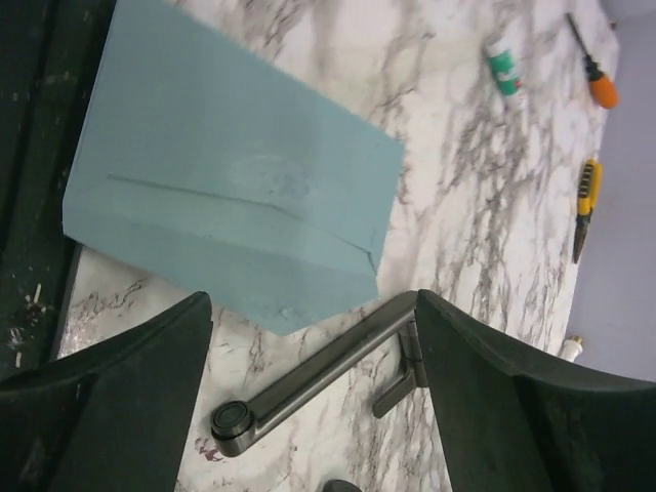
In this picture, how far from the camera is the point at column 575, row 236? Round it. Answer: Approximately 0.63 metres.
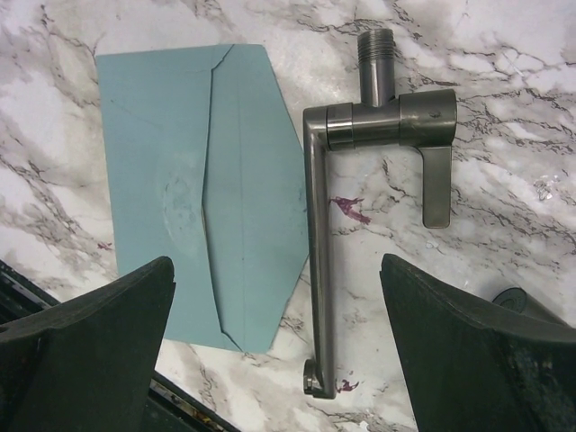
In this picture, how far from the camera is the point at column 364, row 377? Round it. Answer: Approximately 0.25 metres.
